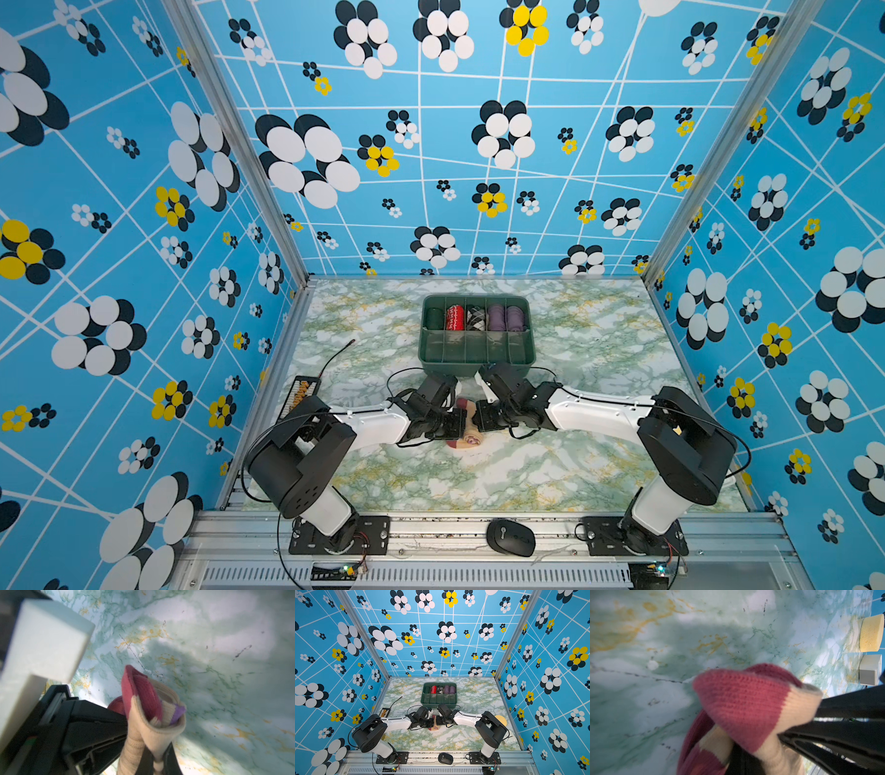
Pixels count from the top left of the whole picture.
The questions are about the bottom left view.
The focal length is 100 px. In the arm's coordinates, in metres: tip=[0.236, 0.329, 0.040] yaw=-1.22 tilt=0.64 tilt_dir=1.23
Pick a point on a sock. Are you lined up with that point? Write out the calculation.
Sock: pixel (148, 705)
Where the gripper would land if it went straight down: (167, 724)
Error right in the picture ≈ 0.008 m, ignoring height (the point only appears left of the landing spot because of the viewpoint)
Error up in the picture ≈ 0.036 m
Picture right, in the arm's axes = (cos(yaw), sin(yaw)) = (cos(-1.22), sin(-1.22)) = (0.344, -0.939)
Picture up, in the arm's axes = (-sin(yaw), cos(yaw)) = (0.939, 0.344)
Move = error right × picture right + error up × picture up = 0.008 × (0.344, -0.939) + 0.036 × (0.939, 0.344) = (0.037, 0.005) m
Goal = tip + move = (0.236, 0.329) + (0.037, 0.005) = (0.273, 0.334) m
Distance to move = √(0.037² + 0.005²) = 0.037 m
Lined up (within 0.02 m)? 0.037 ≥ 0.02, so no
